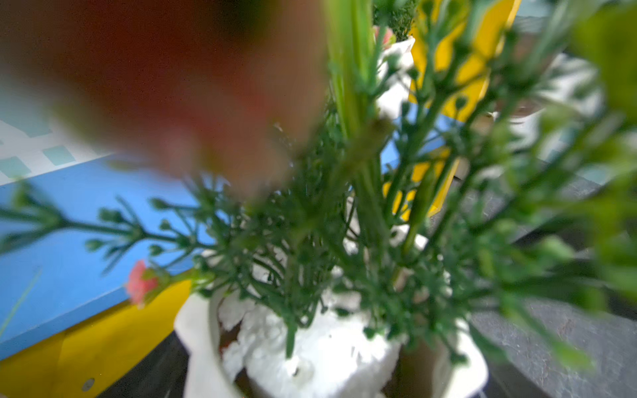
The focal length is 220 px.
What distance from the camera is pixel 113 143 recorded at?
44 mm

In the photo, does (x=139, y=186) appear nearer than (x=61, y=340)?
Yes

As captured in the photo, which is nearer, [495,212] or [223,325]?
[495,212]

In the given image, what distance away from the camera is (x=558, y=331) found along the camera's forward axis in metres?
0.23

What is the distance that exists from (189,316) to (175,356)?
0.01m

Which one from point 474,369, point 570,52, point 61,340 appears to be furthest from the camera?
point 61,340

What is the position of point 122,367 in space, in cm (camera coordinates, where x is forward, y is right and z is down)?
(22.1, -19.7, 16.3)

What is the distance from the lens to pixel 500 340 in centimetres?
22.9

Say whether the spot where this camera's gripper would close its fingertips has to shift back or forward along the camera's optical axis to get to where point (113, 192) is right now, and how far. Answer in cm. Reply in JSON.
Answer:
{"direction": "forward", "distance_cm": 11.1}

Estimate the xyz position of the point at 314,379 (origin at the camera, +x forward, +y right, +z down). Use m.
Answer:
(0.078, -0.002, 0.062)

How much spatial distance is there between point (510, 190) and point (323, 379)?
8.0 centimetres

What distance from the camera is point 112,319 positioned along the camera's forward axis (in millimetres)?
254

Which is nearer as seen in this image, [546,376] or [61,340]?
[546,376]

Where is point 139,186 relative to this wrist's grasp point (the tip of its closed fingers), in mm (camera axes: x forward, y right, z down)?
(116, -173, -56)

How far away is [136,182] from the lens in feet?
0.71

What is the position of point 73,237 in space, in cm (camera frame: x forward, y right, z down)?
(17.0, -19.0, 3.2)

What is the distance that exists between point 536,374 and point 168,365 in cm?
30.5

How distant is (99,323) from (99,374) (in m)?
0.06

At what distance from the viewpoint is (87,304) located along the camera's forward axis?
0.13m

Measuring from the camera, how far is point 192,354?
2.62 inches

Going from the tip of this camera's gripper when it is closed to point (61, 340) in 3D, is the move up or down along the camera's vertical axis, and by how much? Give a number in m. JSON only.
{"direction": "down", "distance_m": 0.099}

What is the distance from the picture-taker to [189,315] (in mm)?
75

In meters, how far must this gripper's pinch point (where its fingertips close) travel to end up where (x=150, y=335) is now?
0.25

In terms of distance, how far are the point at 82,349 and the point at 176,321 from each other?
0.28 m

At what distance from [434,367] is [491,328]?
24.0 cm

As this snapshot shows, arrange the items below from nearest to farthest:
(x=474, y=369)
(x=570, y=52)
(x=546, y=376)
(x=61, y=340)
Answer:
(x=570, y=52)
(x=474, y=369)
(x=546, y=376)
(x=61, y=340)

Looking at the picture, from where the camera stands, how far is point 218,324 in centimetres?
8.0
